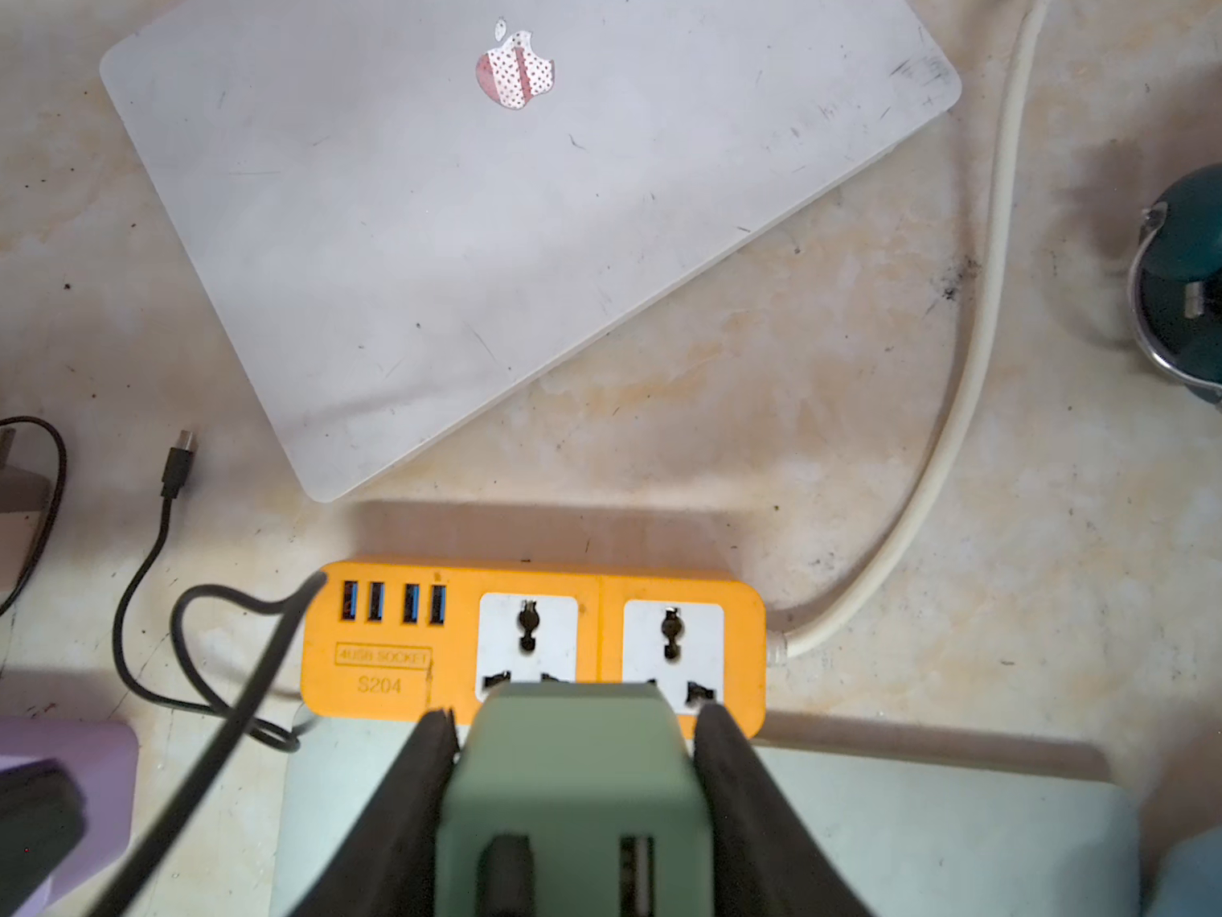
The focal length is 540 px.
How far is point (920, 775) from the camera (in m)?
0.191
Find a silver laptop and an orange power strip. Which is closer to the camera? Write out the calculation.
Silver laptop: at (448, 166), depth ≈ 22.6 cm
Orange power strip: at (421, 635), depth ≈ 18.7 cm
Compare the depths: 18.7 < 22.6
Answer: orange power strip
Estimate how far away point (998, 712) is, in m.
0.206
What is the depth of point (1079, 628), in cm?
20.8
